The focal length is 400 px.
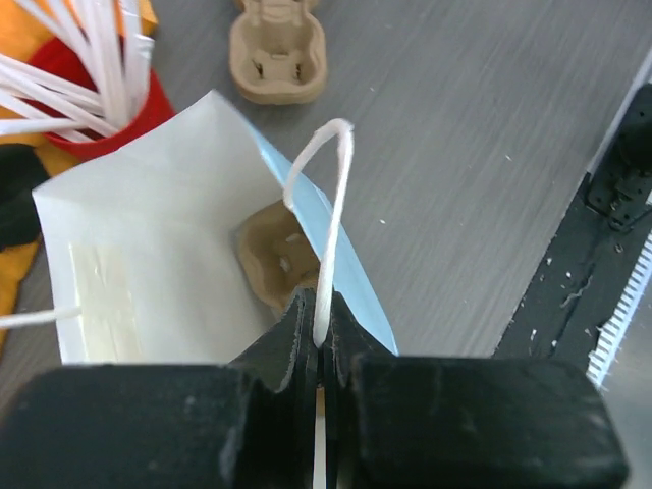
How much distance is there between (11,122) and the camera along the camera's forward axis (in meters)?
0.280

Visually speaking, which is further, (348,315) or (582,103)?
(582,103)

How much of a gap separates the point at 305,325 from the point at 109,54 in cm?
34.4

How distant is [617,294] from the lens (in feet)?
1.592

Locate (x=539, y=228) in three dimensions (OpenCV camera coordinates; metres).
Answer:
(0.265, -0.022, 0.495)

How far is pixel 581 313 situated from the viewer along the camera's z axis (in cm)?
47.7

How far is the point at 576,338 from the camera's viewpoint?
471 millimetres

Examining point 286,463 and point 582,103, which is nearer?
point 286,463

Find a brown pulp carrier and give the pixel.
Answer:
(277, 263)

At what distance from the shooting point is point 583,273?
48.8 centimetres

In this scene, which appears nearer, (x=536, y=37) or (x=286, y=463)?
(x=286, y=463)

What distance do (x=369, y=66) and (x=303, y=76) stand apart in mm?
99

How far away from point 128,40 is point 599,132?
0.560 metres

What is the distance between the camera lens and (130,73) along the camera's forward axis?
342mm

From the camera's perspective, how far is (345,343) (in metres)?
0.090

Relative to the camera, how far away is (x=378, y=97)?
1.667 ft

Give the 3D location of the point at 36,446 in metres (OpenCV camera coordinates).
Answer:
(-0.022, 0.015, 0.030)

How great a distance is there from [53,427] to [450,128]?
1.760 feet
